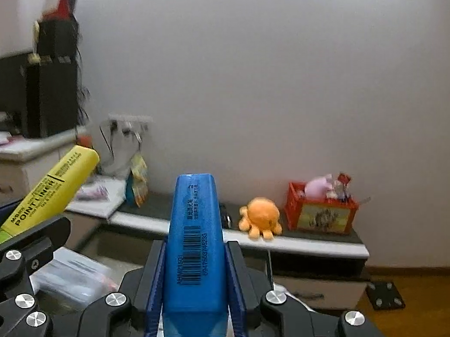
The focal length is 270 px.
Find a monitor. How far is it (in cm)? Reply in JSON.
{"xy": [4, 90], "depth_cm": 120.3}
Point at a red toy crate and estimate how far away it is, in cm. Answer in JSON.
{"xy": [322, 209], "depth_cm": 110.1}
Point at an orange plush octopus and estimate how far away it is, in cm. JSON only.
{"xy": [260, 217], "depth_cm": 107.2}
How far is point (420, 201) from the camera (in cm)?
119.4
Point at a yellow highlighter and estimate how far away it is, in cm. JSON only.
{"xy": [49, 193], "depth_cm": 14.2}
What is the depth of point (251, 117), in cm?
122.9
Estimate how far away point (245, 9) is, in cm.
105.3
